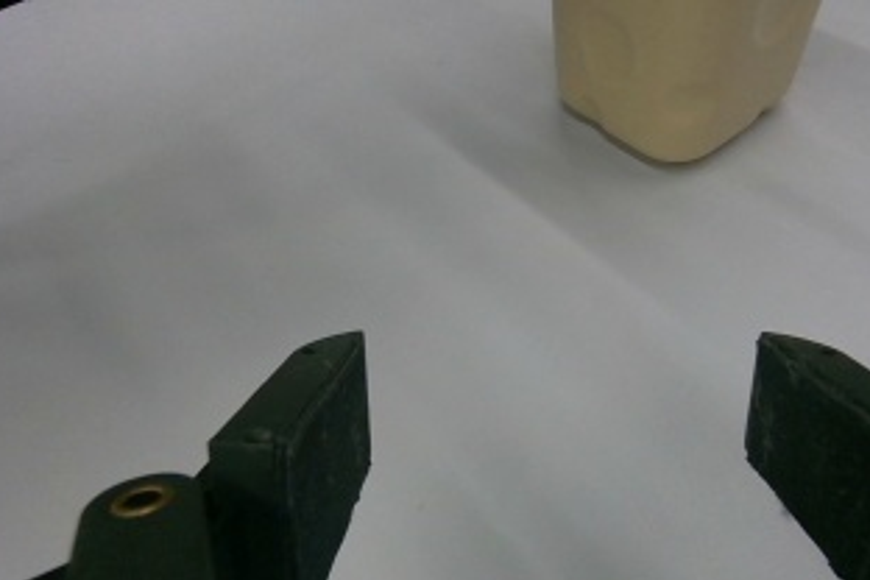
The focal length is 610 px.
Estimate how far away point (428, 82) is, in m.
0.30
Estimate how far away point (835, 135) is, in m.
0.25
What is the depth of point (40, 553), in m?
0.19
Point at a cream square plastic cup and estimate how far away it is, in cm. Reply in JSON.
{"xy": [678, 68], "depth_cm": 20.3}
